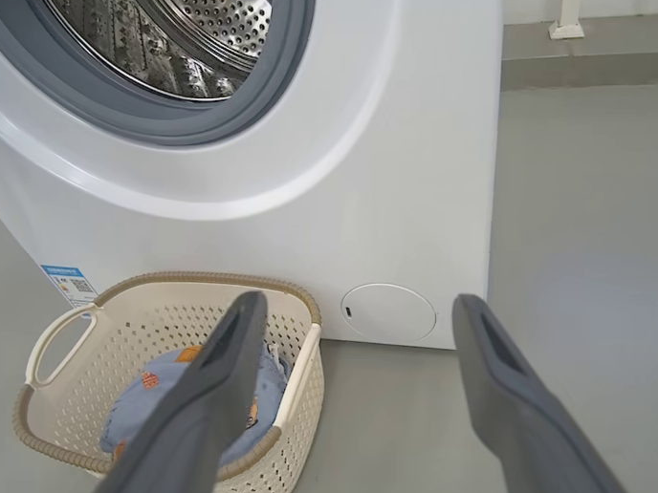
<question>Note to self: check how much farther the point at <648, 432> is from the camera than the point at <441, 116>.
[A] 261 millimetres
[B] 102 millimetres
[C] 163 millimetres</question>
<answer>B</answer>
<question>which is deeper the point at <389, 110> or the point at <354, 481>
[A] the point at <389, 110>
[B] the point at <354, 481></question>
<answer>B</answer>
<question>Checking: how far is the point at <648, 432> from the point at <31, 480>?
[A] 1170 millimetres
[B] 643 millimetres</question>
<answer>B</answer>
